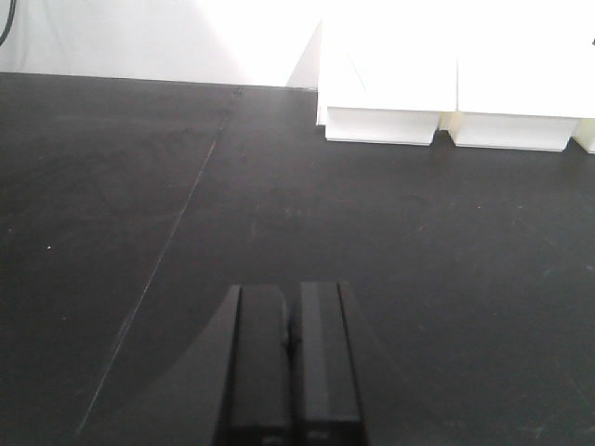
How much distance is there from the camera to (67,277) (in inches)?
13.52

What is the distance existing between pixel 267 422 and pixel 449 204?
1.344ft

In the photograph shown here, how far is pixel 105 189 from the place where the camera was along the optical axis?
453 millimetres

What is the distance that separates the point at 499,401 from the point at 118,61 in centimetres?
70.6

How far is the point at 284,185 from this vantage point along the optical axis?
1.541 feet

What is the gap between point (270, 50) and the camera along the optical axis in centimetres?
72.1

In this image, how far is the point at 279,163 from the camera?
1.683ft

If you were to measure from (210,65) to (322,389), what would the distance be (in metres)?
0.72

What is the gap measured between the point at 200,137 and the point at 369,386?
51.8 cm

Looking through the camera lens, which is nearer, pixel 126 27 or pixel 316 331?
pixel 316 331

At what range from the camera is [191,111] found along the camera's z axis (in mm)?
631

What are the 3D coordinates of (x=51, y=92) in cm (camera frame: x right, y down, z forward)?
(-34.3, -15.8, 67.2)

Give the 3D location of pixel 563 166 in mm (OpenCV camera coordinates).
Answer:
(309, -39, 523)

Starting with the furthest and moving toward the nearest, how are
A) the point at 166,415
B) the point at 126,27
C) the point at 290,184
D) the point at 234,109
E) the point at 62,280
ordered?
the point at 126,27, the point at 234,109, the point at 290,184, the point at 62,280, the point at 166,415

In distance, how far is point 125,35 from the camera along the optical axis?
0.72 m

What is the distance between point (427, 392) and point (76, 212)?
1.064 ft

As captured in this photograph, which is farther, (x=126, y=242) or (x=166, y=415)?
(x=126, y=242)

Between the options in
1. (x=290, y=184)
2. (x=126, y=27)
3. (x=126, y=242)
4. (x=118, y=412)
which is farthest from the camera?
(x=126, y=27)

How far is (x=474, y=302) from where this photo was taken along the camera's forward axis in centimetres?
33.7

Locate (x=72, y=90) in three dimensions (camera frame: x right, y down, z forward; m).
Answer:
(-0.317, -0.163, 0.679)

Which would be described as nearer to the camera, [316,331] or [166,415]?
[166,415]

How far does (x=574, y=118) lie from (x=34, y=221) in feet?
1.82

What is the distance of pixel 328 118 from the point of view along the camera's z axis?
0.54m
